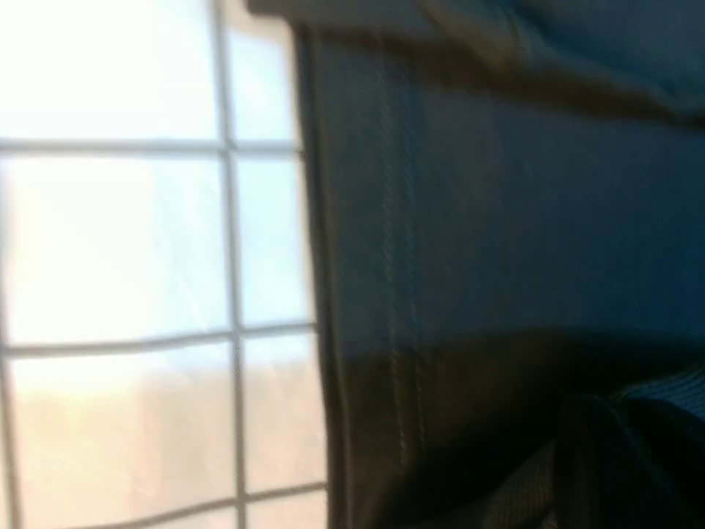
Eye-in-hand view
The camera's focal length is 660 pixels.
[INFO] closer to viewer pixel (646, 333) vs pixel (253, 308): Pixel (253, 308)
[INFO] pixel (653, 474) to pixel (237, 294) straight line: 3.3 inches
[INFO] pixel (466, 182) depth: 6.0 inches
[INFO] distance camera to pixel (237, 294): 5.4 inches
